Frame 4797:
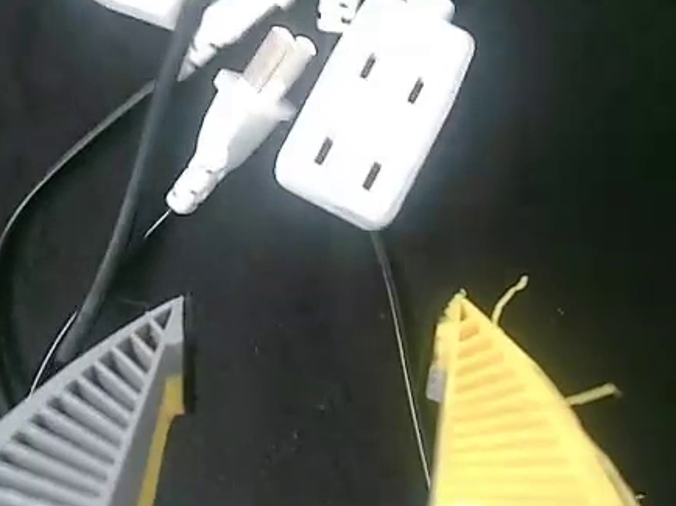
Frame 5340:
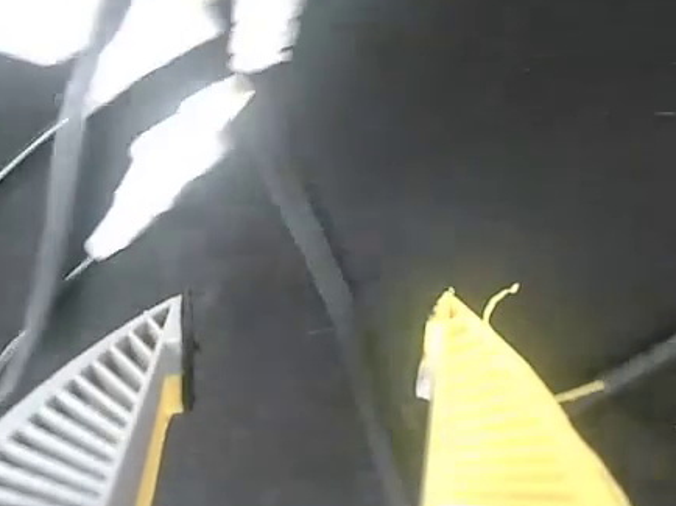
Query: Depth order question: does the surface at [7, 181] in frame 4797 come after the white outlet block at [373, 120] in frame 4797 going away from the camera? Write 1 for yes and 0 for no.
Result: 1
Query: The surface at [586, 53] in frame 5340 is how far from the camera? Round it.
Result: 17 centimetres.
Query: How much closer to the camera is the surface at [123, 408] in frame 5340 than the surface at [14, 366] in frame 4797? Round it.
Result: 9 centimetres.
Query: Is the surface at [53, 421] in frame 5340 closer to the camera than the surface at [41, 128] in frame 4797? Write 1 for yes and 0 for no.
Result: 1
